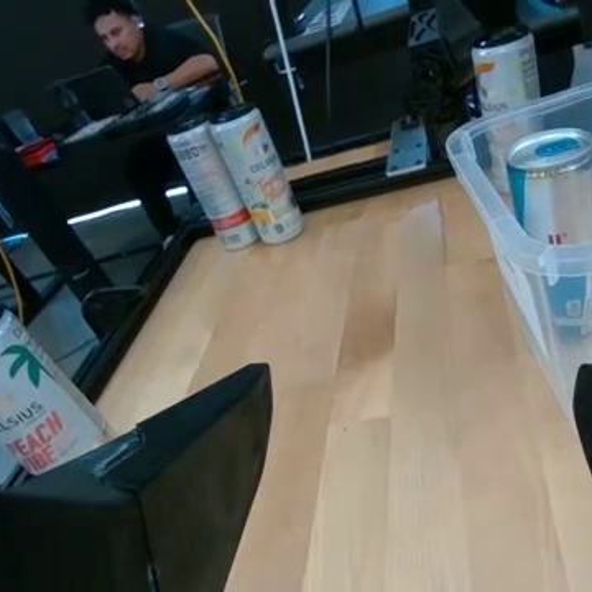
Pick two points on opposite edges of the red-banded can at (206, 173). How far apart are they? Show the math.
Actual size ~ 15.7 cm
Opposite edges: (184, 122), (240, 249)
Apparent size = sqrt((240 - 184)**2 + (249 - 122)**2) = 139 px
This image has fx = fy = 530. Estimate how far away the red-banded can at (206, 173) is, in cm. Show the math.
Depth = focal length * actual size / apparent size = 530 * 15.7 / 139 = 59.9 cm
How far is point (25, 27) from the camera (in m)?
2.730
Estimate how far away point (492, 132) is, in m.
0.359
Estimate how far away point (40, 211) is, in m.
1.936
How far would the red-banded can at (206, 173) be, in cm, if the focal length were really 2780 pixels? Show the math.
Depth = focal length * actual size / apparent size = 2780 * 15.7 / 139 = 314.0 cm
